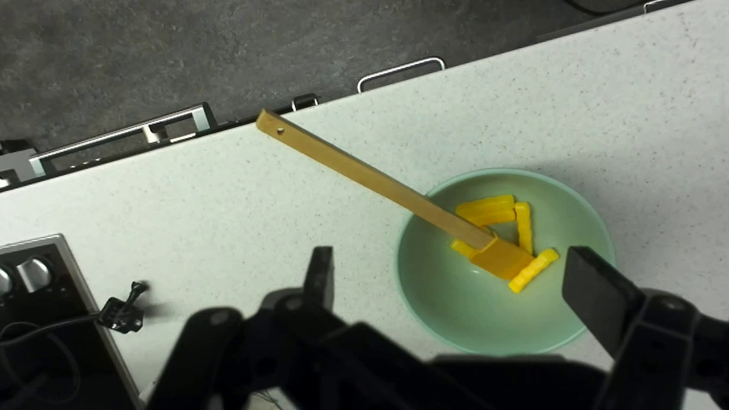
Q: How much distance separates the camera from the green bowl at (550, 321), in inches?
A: About 14.5 in.
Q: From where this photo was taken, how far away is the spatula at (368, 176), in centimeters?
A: About 28.8 cm.
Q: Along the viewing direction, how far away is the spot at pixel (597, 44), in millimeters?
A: About 334 mm.
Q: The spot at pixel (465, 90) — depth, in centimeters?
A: About 37.0 cm.
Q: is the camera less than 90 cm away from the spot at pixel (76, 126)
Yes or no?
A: No.
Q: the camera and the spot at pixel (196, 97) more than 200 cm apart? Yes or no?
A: No.
